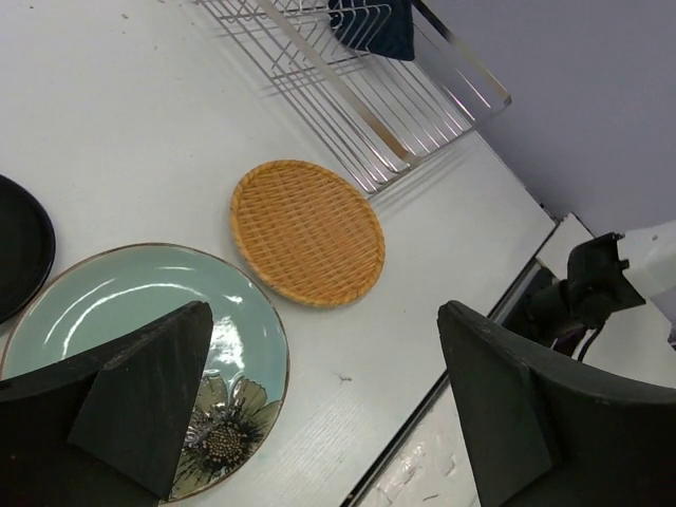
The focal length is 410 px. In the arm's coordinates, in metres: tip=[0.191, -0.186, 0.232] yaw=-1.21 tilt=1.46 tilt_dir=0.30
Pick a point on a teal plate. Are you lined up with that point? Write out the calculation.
Teal plate: at (128, 285)
Going straight down, the gripper lands at: (207, 414)
Gap right in the picture ≈ -0.079 m
Gap up in the picture ≈ 0.095 m
Picture right, in the arm's axes = (cos(yaw), sin(yaw)) = (cos(-1.21), sin(-1.21)) = (0.353, -0.936)
Picture up, in the arm's axes = (-sin(yaw), cos(yaw)) = (0.936, 0.353)
Move = gap right × picture right + gap up × picture up = -0.079 × (0.353, -0.936) + 0.095 × (0.936, 0.353) = (0.061, 0.107) m
Goal = tip + move = (0.191, -0.186) + (0.061, 0.107) = (0.252, -0.079) m
Distance to move = √(0.061² + 0.107²) = 0.123 m
Lined up (within 0.02 m)? 0.123 ≥ 0.02, so no
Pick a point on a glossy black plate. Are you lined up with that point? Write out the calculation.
Glossy black plate: at (26, 231)
Going straight down, the gripper lands at: (207, 414)
Gap right in the picture ≈ -0.158 m
Gap up in the picture ≈ 0.120 m
Picture right, in the arm's axes = (cos(yaw), sin(yaw)) = (cos(-1.21), sin(-1.21)) = (0.353, -0.936)
Picture up, in the arm's axes = (-sin(yaw), cos(yaw)) = (0.936, 0.353)
Move = gap right × picture right + gap up × picture up = -0.158 × (0.353, -0.936) + 0.120 × (0.936, 0.353) = (0.057, 0.190) m
Goal = tip + move = (0.191, -0.186) + (0.057, 0.190) = (0.248, 0.004) m
Distance to move = √(0.057² + 0.190²) = 0.198 m
Lined up (within 0.02 m)? 0.198 ≥ 0.02, so no
